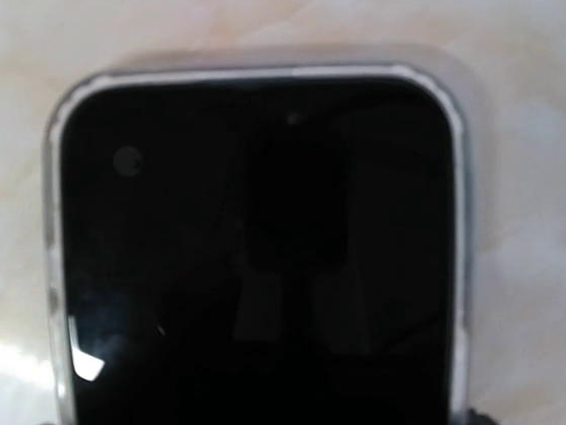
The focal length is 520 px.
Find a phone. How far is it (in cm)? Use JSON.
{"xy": [257, 224], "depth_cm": 9.1}
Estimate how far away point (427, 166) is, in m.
0.09
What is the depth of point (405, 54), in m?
0.10
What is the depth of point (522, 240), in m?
0.10
